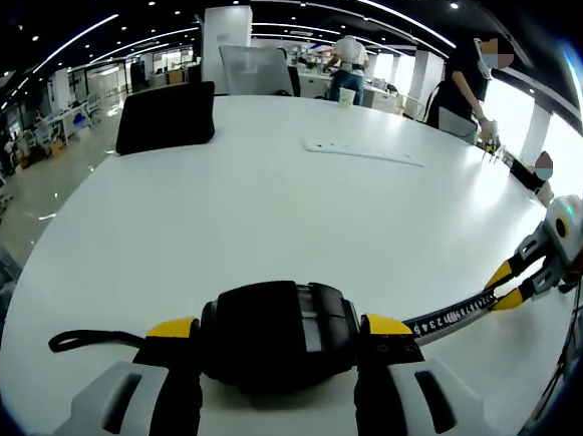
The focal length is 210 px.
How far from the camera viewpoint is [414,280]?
0.192 m

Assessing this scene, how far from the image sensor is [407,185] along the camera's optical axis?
1.131 ft

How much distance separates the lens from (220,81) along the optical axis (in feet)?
9.163

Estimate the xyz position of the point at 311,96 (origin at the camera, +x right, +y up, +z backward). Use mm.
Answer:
(272, 1591, -2441)

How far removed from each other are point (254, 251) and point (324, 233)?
0.264 feet

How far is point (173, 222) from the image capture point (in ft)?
0.720

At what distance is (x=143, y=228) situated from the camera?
206 mm

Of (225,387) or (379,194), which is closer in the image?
(225,387)

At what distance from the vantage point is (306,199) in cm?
27.5

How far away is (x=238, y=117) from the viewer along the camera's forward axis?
1.776 feet

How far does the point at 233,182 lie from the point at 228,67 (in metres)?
0.878

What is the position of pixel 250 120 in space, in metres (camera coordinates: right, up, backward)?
(-0.109, 0.262, -0.519)

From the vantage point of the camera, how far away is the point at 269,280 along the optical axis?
0.184 m

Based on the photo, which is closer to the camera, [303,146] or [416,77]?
[303,146]

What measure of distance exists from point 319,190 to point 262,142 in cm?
18.8

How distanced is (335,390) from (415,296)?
123mm

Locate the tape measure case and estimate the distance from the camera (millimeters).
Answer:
[280, 328], 71 millimeters

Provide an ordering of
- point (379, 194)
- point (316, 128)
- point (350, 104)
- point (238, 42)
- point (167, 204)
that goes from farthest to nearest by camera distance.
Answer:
point (238, 42) > point (350, 104) > point (316, 128) > point (379, 194) > point (167, 204)
